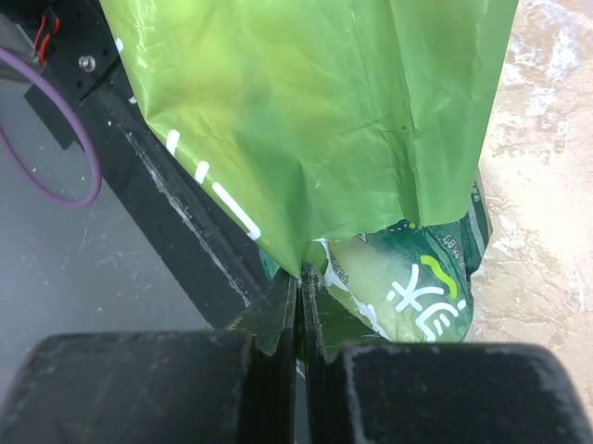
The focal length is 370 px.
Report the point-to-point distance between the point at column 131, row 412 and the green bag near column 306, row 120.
11.3 cm
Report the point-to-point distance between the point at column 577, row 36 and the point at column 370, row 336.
27.1 cm
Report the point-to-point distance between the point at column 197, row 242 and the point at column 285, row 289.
23.7 cm
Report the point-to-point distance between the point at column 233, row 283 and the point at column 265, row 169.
22.4 cm
